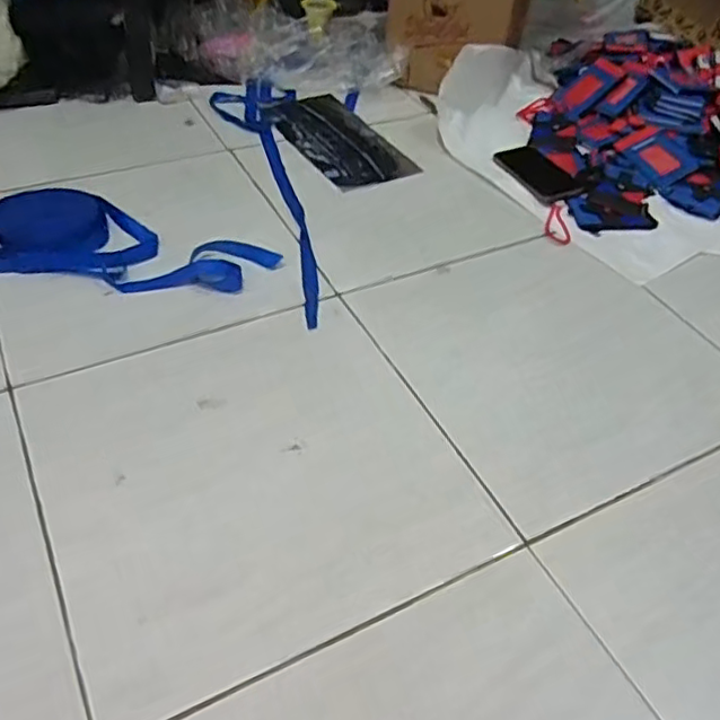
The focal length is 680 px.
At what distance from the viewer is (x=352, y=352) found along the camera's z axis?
81.8 cm

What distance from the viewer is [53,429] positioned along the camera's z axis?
70.8 centimetres

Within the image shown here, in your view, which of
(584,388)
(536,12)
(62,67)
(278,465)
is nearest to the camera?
(278,465)

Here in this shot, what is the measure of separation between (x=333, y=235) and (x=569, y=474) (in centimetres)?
47.5

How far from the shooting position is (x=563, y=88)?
129.5 cm

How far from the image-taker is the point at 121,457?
687 mm

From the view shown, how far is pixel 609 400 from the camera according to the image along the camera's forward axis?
2.605 feet

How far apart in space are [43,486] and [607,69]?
3.969 ft

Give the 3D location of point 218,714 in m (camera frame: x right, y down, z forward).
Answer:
(-0.108, 0.272, 0.518)

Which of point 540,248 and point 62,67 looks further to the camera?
point 62,67

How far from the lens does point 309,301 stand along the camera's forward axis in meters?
0.883

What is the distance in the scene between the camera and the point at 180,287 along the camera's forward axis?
0.866m

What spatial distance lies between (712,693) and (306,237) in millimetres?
712

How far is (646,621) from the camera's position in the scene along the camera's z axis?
0.613 metres

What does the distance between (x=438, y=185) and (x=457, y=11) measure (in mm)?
362

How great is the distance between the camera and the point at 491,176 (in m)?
1.111

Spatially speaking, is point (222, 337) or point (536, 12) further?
point (536, 12)

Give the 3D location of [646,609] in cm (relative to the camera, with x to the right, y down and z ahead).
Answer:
(26.2, 22.9, 62.1)

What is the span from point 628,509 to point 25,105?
111.7 centimetres

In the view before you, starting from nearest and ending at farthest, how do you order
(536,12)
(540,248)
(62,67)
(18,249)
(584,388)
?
(584,388), (18,249), (540,248), (62,67), (536,12)

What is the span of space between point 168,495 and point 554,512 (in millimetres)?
381

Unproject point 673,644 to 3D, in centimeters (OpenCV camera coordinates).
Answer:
(27.7, 25.2, 59.8)

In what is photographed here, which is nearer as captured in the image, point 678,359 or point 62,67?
point 678,359
